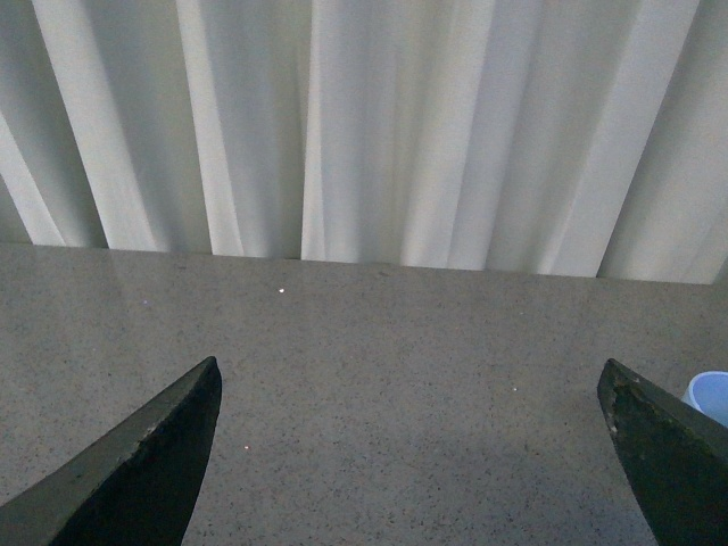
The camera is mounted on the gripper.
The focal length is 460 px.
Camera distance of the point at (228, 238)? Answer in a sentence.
The photo places the point at (228, 238) at a depth of 65.5 centimetres.

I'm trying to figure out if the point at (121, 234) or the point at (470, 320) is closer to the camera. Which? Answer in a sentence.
Between the point at (121, 234) and the point at (470, 320), the one more in the foreground is the point at (470, 320).

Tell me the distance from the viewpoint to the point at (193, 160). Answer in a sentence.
The point at (193, 160) is at a depth of 61.3 centimetres.

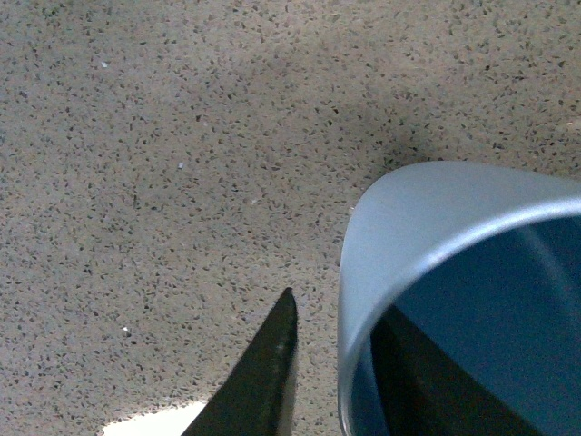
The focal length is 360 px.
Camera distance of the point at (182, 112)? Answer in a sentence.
The photo places the point at (182, 112) at a depth of 18.0 centimetres.

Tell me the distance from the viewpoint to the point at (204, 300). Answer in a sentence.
The point at (204, 300) is at a depth of 18.7 centimetres.

